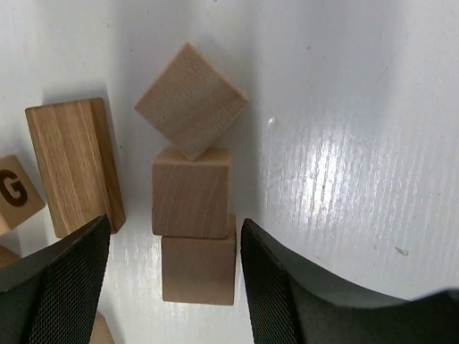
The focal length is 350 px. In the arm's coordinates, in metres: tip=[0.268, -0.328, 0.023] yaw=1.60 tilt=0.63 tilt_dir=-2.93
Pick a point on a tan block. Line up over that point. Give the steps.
Tan block: pixel (191, 190)
Going straight down, the gripper lands at: (173, 225)
Offset right in the image ≈ 0.010 m
Offset up in the image ≈ 0.020 m
Image right, in the arm's axes = (cos(yaw), sin(yaw)) = (cos(1.60), sin(1.60)) = (-0.029, 1.000)
Image up, in the arm's axes = (-sin(yaw), cos(yaw)) = (-1.000, -0.029)
Move = offset right × image right + offset up × image up = 0.010 × (-0.029, 1.000) + 0.020 × (-1.000, -0.029) = (-0.020, 0.009) m
Goal = tip + move = (0.268, -0.328) + (-0.020, 0.009) = (0.248, -0.319) m
Length of the move = √((-0.020)² + 0.009²) = 0.022 m
Lined up to begin with (within 0.02 m)? 0.022 ≥ 0.02, so no
